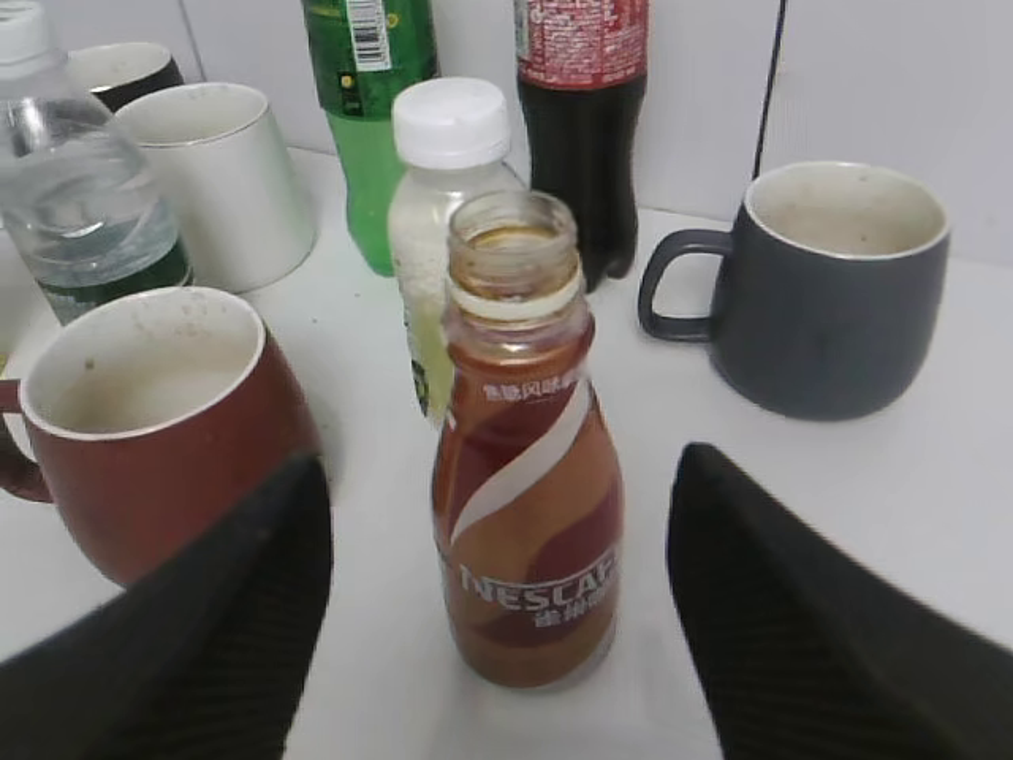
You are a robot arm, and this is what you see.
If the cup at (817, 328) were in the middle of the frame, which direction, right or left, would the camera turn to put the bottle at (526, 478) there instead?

Left.

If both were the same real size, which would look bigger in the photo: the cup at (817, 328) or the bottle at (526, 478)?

The bottle.

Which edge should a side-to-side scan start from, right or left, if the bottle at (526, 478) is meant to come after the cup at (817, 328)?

Right.

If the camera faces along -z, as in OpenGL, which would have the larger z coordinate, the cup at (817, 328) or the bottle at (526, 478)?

The bottle.

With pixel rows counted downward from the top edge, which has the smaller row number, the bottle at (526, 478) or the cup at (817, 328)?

The cup.

